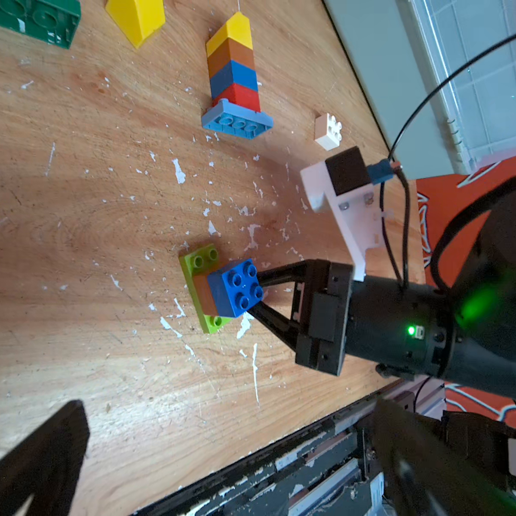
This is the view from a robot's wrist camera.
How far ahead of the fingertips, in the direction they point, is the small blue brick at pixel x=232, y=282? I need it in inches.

4.6

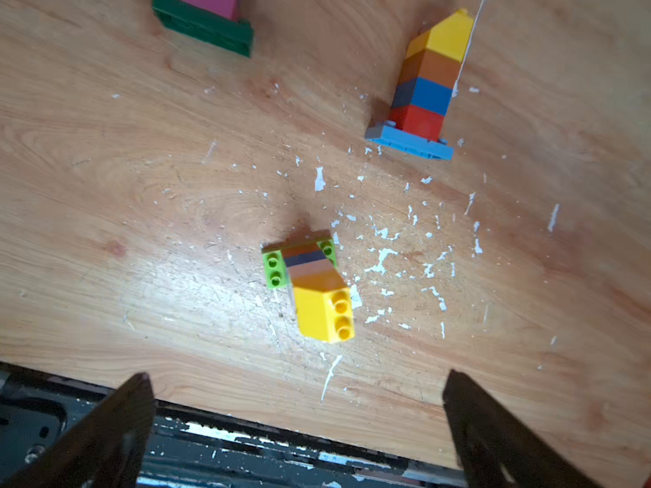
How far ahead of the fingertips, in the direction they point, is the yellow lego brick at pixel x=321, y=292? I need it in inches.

2.9

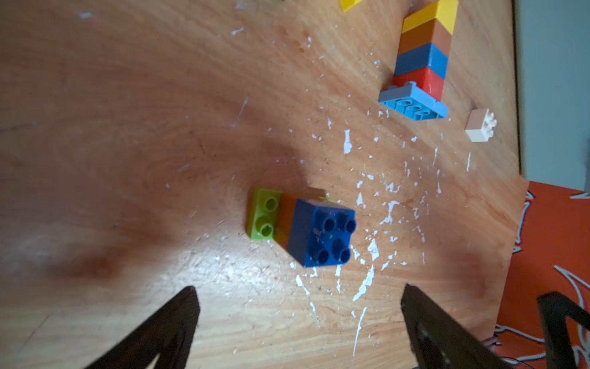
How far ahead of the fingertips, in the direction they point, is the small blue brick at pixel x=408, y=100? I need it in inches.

5.0

